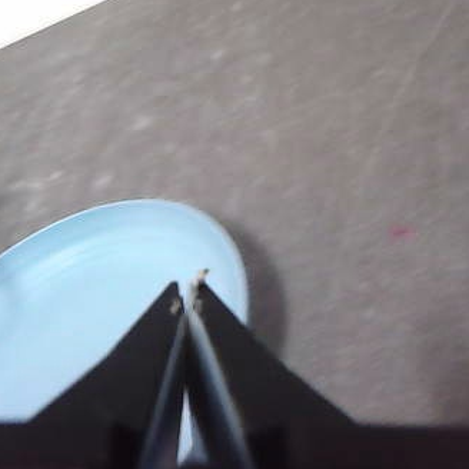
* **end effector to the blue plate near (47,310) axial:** 188 millimeters
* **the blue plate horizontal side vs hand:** Left
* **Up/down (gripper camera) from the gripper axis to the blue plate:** Down
